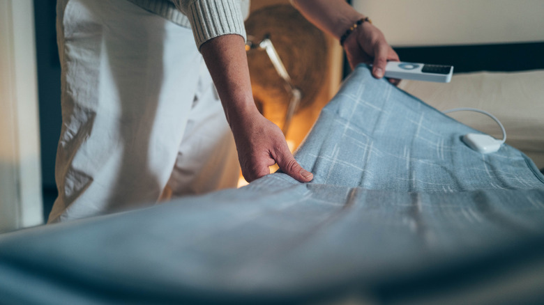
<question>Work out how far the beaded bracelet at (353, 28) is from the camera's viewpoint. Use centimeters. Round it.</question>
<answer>It's about 60 cm away.</answer>
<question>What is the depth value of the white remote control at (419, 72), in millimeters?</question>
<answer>Around 542 mm.</answer>
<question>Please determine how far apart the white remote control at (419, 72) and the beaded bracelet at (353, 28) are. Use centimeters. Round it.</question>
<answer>The distance is about 13 cm.</answer>
